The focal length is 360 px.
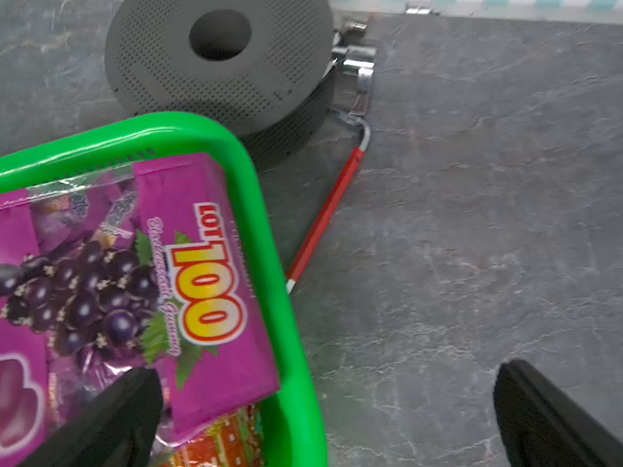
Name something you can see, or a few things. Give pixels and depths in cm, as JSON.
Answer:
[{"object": "thin red rod", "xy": [324, 216], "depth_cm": 31.3}]

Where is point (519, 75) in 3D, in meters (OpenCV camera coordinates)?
(0.215, -0.152, 0.346)

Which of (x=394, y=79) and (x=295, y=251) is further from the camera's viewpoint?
(x=394, y=79)

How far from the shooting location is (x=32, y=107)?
379mm

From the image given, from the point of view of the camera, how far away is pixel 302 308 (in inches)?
12.06

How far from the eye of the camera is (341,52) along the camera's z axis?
348 millimetres

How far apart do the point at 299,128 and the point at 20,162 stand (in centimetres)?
20.6

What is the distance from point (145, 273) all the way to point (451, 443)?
23.8 cm

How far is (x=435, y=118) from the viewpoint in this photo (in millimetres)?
340

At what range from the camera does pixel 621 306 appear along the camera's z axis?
0.288m

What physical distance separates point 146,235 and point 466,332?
9.56 inches

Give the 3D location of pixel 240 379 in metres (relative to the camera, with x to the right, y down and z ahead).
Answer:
(-0.034, 0.064, 0.184)

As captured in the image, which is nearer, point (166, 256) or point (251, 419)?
point (166, 256)

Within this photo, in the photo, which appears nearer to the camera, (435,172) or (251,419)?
(251,419)

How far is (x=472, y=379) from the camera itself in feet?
0.928

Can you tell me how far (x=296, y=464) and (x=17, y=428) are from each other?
0.126 meters

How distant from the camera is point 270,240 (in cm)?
22.3

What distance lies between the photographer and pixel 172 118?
0.251 metres
